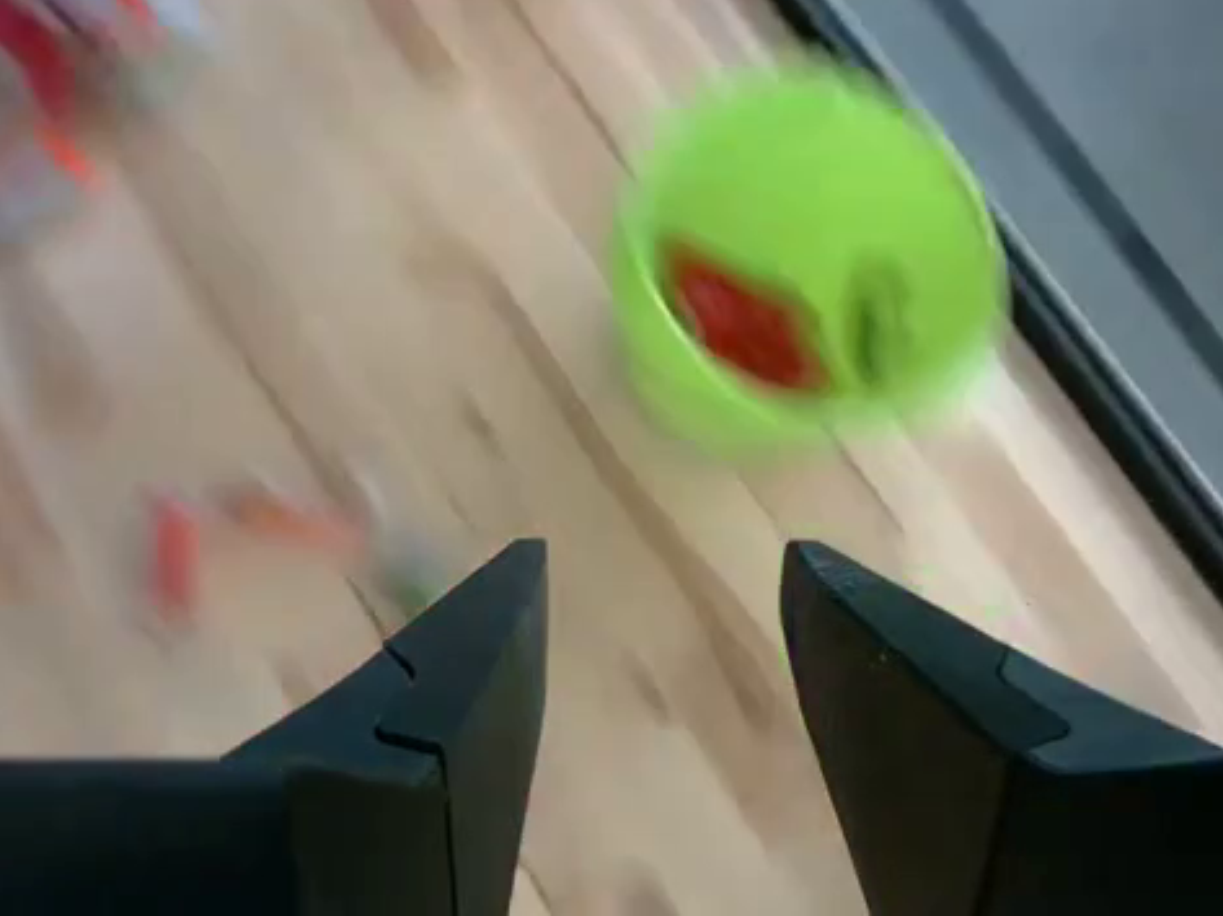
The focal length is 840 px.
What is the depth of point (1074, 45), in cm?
168.0
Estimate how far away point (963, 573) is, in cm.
41.0
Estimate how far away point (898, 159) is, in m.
0.35
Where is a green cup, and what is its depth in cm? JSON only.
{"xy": [805, 187], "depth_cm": 37.9}
